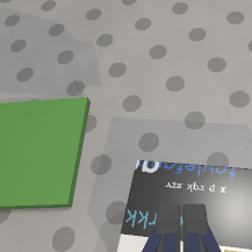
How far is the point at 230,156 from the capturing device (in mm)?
281

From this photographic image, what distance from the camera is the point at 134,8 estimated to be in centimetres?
38.1

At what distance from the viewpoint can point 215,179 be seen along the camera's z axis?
22.0 centimetres

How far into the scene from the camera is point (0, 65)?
0.391 m

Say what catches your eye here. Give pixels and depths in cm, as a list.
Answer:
- box [241,225]: 20.5 cm
- tile [26,156]: 32.3 cm

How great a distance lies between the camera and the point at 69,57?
0.372 metres

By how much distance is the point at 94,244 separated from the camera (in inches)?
11.09

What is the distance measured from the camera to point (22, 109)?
0.346 m
